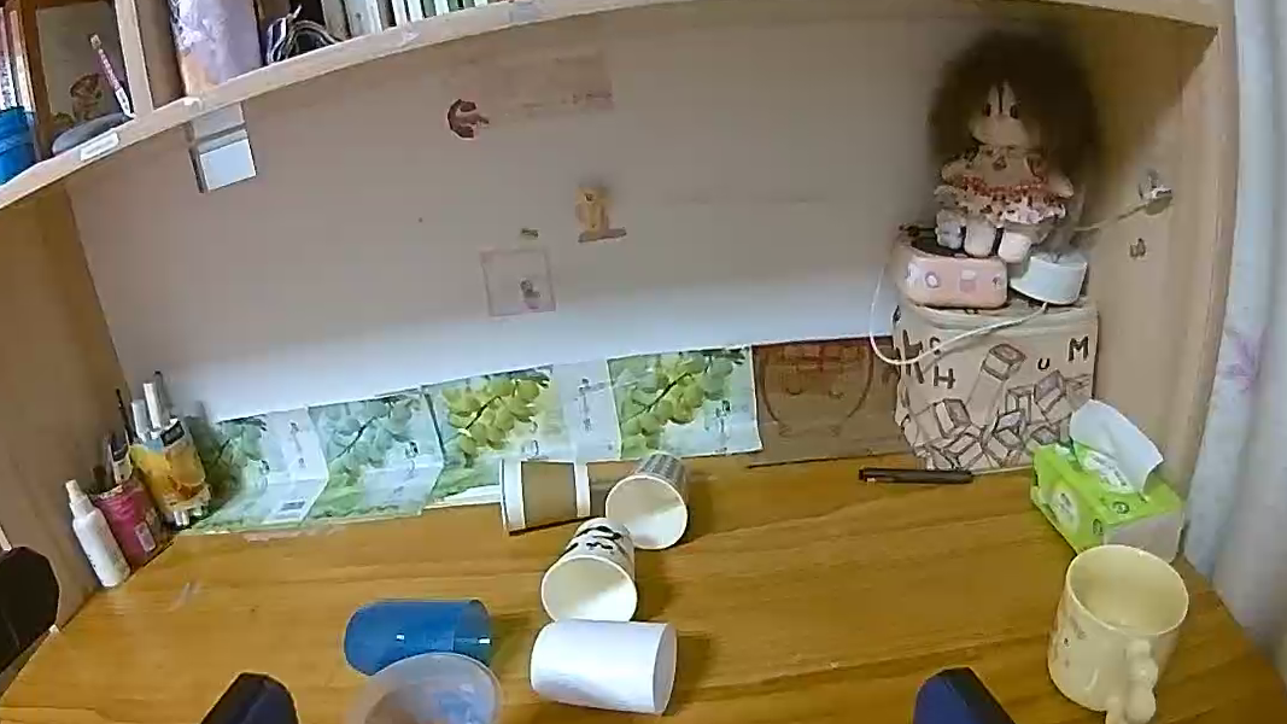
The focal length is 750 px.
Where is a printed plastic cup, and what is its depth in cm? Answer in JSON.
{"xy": [426, 713], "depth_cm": 41.6}
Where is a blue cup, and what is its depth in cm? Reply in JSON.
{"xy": [386, 631], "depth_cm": 52.2}
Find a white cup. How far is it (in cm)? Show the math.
Location: (580, 664)
Endpoints: (531, 659), (675, 670)
Size in pixels = √((675 − 531)² + (670 − 659)²) = 144 px
True size ≈ 9.8 cm
Depth = focal length × true size ÷ size in pixels = 750 × 9.8 ÷ 144 = 51.0 cm
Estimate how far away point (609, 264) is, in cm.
74.4
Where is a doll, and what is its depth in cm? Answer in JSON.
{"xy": [1016, 97], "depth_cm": 54.2}
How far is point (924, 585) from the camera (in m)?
0.554
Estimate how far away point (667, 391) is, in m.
0.808
